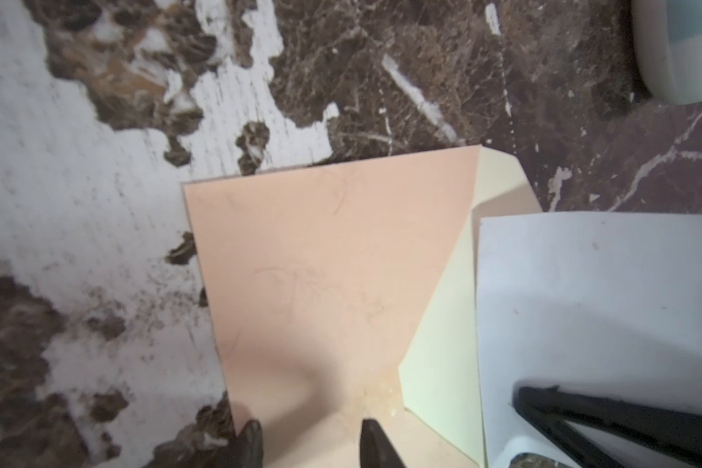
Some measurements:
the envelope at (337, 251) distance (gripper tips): 2.2 inches
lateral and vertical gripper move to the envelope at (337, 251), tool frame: right by 0.4 inches, then up by 1.8 inches
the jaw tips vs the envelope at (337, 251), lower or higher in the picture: lower
